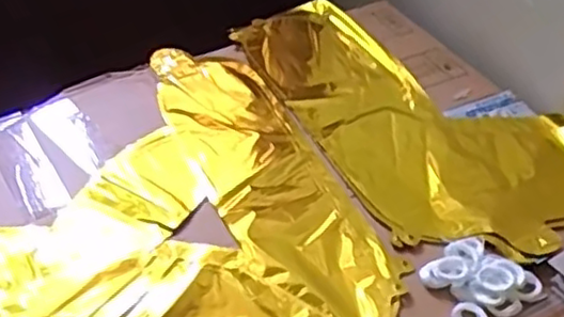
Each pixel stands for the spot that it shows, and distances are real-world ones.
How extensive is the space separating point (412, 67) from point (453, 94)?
0.187 feet

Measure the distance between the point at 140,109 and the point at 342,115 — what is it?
201mm

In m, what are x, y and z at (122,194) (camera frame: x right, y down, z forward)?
(-0.139, 0.032, 0.614)

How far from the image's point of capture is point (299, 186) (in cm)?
63.5

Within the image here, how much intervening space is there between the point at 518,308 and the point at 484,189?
0.13 meters

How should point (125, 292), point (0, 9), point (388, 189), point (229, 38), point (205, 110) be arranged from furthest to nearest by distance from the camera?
1. point (0, 9)
2. point (229, 38)
3. point (205, 110)
4. point (388, 189)
5. point (125, 292)

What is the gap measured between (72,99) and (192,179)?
18.4cm

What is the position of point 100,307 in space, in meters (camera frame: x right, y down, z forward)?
(-0.137, 0.113, 0.535)

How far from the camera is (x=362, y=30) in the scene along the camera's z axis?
0.84 metres

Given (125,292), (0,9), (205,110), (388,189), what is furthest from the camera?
(0,9)

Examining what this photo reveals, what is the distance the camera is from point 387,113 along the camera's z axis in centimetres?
70.8

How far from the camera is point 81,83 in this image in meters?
0.73

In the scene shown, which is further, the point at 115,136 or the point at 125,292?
the point at 115,136

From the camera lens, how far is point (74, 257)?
56.7 centimetres

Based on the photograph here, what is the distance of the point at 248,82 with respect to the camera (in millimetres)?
746

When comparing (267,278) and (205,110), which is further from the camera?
(205,110)

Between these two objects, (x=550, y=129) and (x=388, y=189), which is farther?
(x=550, y=129)

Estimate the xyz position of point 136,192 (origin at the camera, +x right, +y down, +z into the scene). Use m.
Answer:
(-0.127, 0.030, 0.615)

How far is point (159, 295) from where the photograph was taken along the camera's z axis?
1.780 ft

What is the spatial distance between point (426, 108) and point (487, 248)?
0.615ft

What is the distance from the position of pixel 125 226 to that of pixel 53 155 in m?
0.13

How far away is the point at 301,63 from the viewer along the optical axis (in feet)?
2.61

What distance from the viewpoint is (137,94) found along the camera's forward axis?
0.72m
